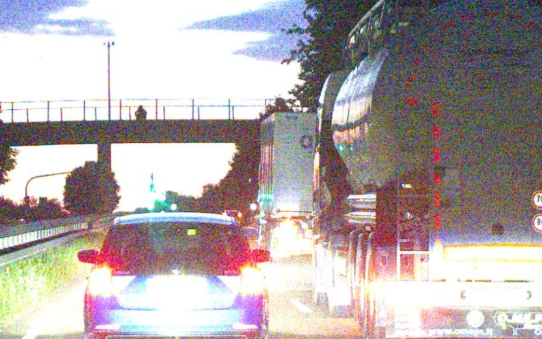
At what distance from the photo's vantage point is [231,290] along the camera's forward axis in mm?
18779

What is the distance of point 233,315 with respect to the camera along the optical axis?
1863cm

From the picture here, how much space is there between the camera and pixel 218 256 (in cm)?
1876

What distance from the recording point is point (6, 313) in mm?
24448

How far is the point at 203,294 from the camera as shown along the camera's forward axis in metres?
18.7
